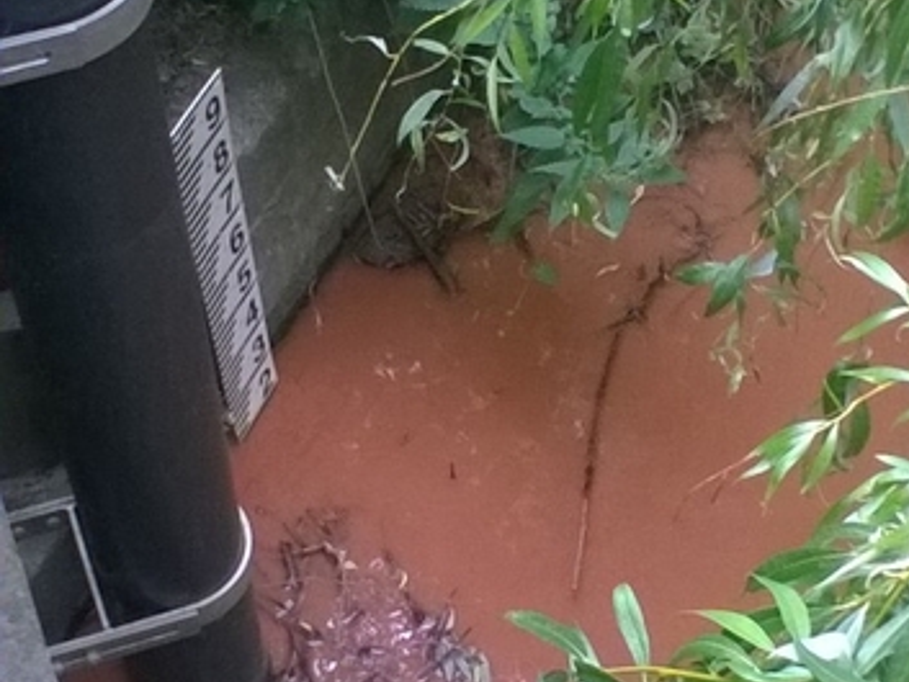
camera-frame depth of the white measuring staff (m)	3.35
